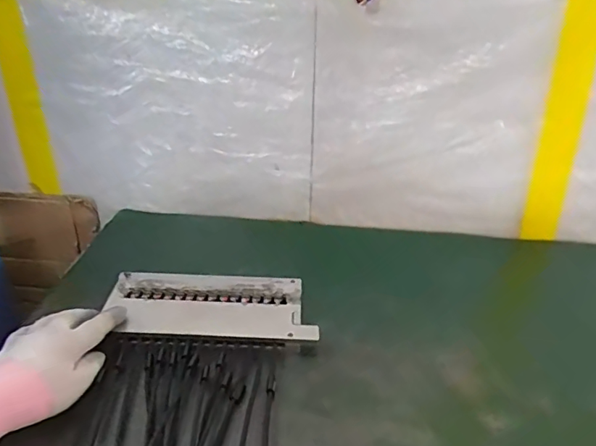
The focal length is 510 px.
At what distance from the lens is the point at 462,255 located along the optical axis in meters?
0.64

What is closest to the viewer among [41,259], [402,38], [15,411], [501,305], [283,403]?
[15,411]

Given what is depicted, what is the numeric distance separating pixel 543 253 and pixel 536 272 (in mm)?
26

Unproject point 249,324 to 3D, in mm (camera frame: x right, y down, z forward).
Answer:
(-48, 101, 511)

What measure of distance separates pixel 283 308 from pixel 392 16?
34.4 centimetres

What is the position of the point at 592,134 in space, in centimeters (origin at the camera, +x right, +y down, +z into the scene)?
(36.2, -10.9, 64.0)

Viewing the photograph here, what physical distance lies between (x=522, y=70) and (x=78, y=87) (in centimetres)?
53.8

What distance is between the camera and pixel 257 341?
49.0 cm

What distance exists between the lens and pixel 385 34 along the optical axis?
58.5cm

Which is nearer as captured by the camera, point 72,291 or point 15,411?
point 15,411

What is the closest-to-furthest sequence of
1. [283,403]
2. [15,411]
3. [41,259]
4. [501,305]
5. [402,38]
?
[15,411] → [283,403] → [402,38] → [501,305] → [41,259]

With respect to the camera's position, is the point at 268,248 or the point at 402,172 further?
the point at 268,248

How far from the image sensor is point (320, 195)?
0.69 metres

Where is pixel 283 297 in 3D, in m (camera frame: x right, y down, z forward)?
(-0.015, 0.080, 0.548)

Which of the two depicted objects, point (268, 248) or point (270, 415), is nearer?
point (270, 415)

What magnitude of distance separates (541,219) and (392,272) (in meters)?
0.23

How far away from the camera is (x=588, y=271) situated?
0.67 meters

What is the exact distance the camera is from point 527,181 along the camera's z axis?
0.67 m

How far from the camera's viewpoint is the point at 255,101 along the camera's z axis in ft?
2.08

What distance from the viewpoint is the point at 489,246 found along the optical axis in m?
0.65

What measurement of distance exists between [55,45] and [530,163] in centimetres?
62.2

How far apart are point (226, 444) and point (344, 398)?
111 mm

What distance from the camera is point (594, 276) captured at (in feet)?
2.18
